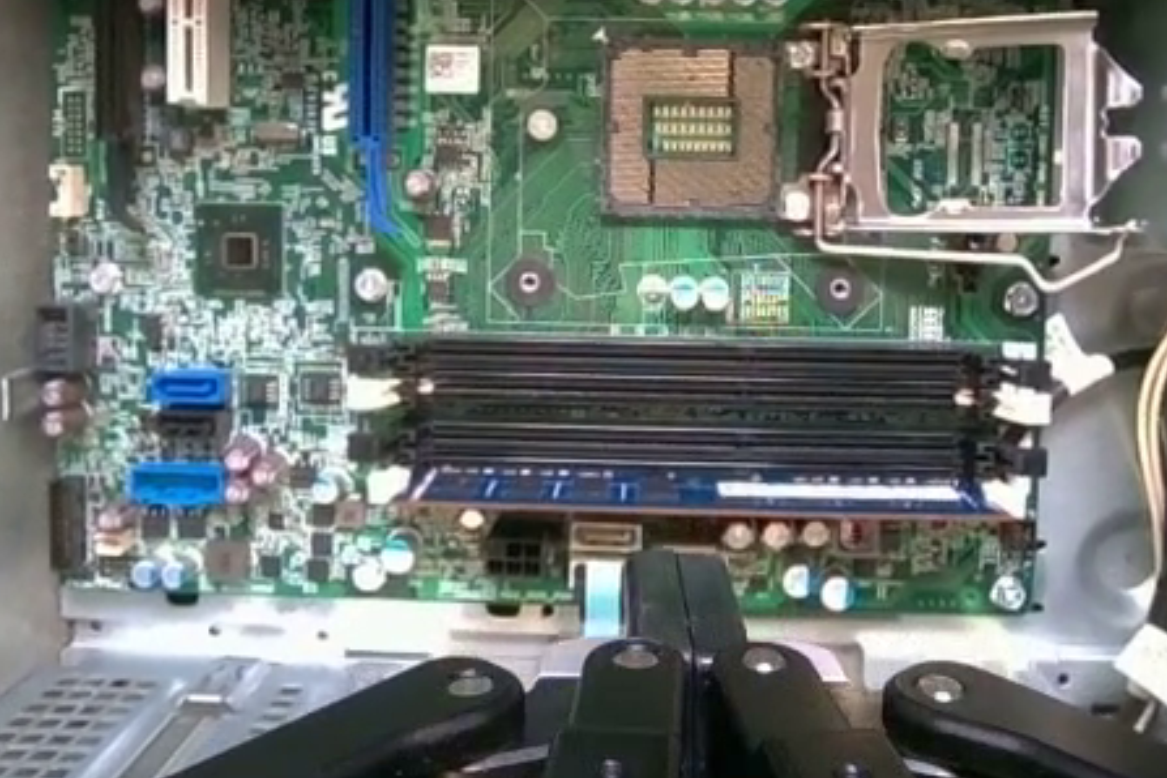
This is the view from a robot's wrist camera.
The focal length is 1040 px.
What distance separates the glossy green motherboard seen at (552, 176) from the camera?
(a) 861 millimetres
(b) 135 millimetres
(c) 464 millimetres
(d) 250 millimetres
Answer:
(d) 250 millimetres
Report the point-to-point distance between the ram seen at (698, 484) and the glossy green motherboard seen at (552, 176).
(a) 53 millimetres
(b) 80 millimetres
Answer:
(b) 80 millimetres
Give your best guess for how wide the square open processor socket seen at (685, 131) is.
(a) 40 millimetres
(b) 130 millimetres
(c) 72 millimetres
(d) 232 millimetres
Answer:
(a) 40 millimetres
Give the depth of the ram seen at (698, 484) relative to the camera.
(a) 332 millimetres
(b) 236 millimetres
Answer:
(b) 236 millimetres
